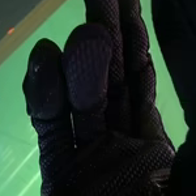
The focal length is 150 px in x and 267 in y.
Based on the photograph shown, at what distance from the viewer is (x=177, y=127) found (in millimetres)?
1077

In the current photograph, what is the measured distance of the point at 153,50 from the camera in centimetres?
94.9

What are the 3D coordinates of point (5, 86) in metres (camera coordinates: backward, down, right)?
(-0.763, -0.033, -0.477)

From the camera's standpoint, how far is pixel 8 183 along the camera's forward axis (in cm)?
79.7

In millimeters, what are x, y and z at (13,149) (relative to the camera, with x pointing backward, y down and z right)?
(-794, 153, -447)

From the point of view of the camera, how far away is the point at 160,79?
98.7 centimetres

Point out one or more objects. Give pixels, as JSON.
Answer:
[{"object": "orange marker", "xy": [11, 30]}]

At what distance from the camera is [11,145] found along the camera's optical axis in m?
0.79

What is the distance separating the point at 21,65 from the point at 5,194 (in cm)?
38.8

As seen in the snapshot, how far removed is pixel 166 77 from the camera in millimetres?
1000

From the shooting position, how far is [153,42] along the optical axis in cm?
94.0

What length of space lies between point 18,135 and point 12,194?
0.589 ft

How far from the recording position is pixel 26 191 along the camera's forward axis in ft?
2.72
